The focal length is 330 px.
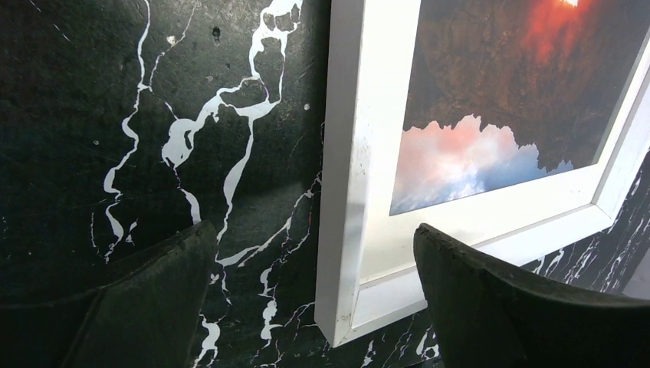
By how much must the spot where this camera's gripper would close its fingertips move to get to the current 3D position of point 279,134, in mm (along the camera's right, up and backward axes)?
(-16, 42, -3)

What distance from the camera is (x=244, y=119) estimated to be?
0.14 metres

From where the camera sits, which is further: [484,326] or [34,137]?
[34,137]

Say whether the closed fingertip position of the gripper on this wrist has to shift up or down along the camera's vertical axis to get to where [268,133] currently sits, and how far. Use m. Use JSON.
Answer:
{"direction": "up", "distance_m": 0.042}

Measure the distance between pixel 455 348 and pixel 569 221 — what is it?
0.30 meters

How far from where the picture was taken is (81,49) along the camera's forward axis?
107mm

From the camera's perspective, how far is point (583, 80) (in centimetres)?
24.6

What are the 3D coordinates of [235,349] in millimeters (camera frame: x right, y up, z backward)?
(-48, -94, -190)

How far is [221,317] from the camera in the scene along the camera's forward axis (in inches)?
6.95

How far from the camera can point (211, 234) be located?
0.14m

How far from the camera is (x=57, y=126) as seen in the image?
11.2 cm

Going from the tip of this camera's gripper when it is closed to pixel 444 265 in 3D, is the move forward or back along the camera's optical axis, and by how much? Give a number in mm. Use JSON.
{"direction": "back", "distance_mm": 38}

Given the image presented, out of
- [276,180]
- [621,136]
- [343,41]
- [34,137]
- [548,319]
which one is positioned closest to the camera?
[548,319]

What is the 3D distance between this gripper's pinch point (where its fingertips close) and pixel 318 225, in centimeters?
3.5

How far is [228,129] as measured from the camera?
0.460 ft

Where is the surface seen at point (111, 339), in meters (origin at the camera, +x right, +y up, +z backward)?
(-0.047, -0.034, -0.074)

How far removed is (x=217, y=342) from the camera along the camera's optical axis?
0.18 metres

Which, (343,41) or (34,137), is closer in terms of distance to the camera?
(34,137)

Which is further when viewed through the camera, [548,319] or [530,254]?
[530,254]

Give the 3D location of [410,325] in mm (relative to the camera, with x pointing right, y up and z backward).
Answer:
(76, -115, -274)

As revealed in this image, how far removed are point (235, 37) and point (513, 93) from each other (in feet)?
0.59

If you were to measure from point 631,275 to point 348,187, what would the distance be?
684mm

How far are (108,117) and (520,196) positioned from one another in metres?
0.28

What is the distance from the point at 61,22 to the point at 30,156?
0.150ft

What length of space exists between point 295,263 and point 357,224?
47 millimetres

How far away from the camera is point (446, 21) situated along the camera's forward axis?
0.542ft

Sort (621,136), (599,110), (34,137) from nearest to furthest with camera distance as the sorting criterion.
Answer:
(34,137)
(599,110)
(621,136)
